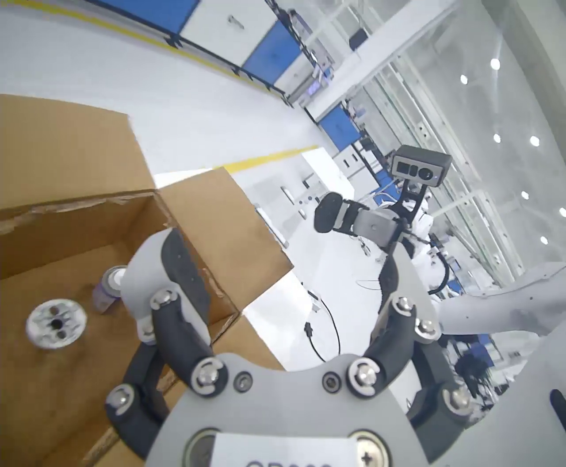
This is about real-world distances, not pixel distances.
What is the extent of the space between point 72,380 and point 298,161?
11.529 feet

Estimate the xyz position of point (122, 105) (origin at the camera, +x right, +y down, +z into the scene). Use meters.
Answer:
(-1.089, -0.853, 1.326)

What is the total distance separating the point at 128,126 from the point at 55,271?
0.793 feet

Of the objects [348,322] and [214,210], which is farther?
[348,322]

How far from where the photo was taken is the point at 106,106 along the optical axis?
4.028 feet

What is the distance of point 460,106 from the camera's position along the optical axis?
14.374 feet

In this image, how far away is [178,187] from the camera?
327 mm

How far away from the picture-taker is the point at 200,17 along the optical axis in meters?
2.06

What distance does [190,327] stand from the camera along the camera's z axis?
76 mm

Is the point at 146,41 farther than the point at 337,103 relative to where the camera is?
No

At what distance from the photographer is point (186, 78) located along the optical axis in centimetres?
206.5

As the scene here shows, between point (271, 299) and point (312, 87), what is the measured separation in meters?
5.29

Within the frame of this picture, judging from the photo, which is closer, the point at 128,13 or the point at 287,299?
the point at 287,299

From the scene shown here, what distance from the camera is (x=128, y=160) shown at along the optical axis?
28.6 cm

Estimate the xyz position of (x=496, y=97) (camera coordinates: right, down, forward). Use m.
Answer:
(4.166, -2.710, 3.760)

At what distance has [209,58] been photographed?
2.66 m

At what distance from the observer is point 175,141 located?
5.108 feet

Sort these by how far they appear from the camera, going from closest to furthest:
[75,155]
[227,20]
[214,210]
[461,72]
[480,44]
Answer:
[75,155]
[214,210]
[227,20]
[480,44]
[461,72]

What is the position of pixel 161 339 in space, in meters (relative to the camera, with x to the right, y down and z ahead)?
(-0.042, 0.036, 0.069)

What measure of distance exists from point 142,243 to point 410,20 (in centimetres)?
532.6

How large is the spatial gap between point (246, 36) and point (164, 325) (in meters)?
3.70

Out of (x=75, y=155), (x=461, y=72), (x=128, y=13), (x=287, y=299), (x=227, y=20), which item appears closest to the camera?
(x=75, y=155)

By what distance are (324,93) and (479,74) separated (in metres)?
3.11
